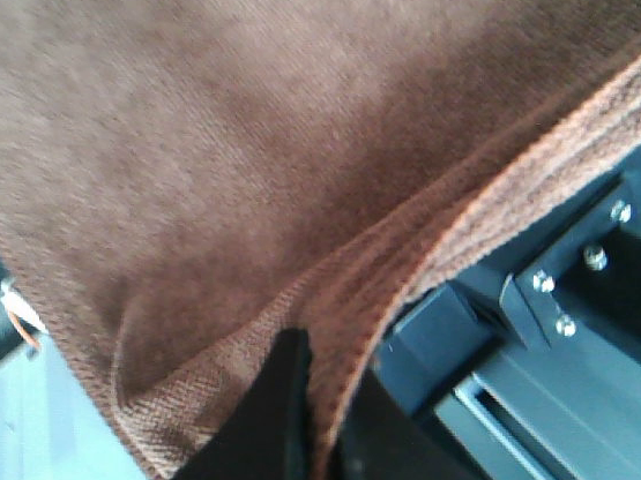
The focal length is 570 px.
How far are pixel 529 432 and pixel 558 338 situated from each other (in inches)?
3.16

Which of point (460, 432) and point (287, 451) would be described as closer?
point (287, 451)

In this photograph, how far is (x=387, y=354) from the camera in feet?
1.141

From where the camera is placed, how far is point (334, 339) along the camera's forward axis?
0.361 feet

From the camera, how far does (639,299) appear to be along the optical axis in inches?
9.85

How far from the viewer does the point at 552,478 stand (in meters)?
0.343

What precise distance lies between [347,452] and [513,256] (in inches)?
8.70

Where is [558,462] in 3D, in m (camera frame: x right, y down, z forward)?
(0.137, 0.128, 0.337)

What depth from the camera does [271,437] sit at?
0.258ft

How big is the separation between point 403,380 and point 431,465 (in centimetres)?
29.9

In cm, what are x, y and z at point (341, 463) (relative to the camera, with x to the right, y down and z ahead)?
(0.3, 2.9, 7.4)

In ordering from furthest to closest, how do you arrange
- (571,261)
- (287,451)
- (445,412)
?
(445,412) > (571,261) > (287,451)

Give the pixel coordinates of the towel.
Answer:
[232,147]

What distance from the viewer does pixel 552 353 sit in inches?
14.24

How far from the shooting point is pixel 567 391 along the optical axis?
34.5 centimetres

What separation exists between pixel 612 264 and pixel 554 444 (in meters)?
0.126

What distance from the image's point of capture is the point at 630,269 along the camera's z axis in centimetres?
26.1

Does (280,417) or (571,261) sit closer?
(280,417)
